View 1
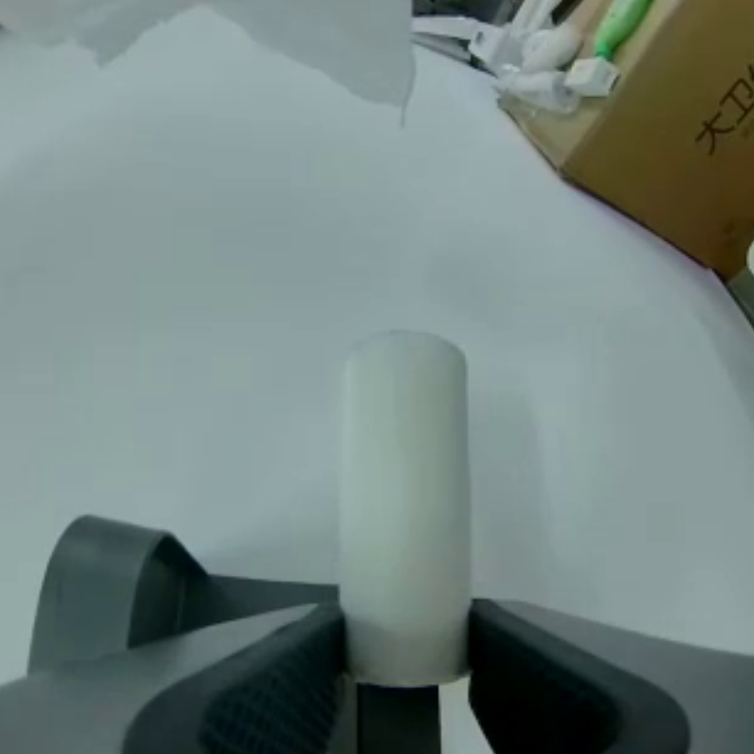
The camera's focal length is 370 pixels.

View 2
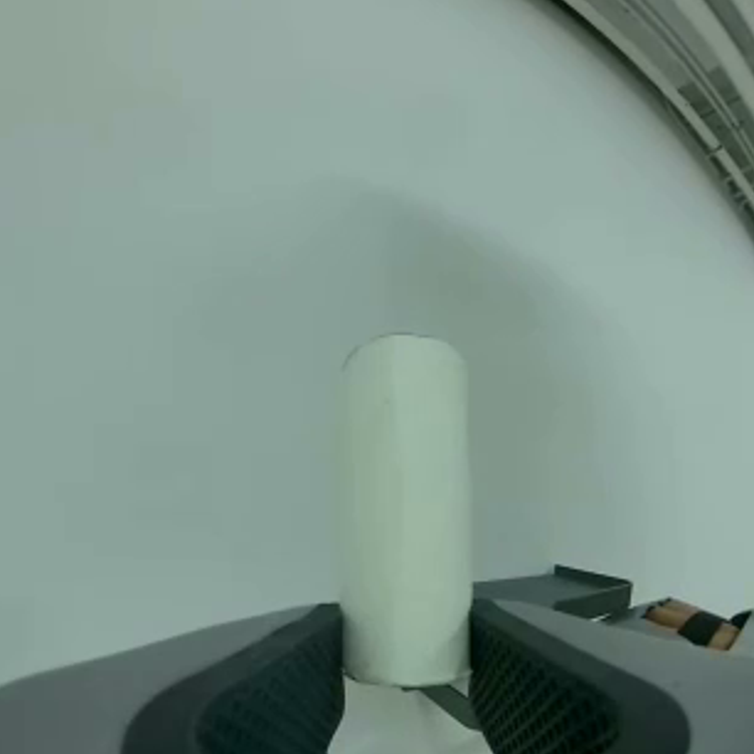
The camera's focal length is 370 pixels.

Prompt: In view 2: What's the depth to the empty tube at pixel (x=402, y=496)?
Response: 4.1 inches

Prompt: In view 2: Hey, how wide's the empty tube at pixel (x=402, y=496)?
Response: 1.5 inches

